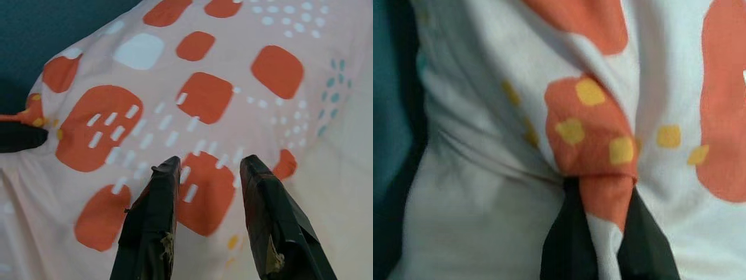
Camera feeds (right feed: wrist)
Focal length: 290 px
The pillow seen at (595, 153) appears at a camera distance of 0.074 meters.
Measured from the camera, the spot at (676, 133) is 0.089 meters away.
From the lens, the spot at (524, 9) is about 0.073 meters away.
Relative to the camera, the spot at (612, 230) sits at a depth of 0.066 meters.
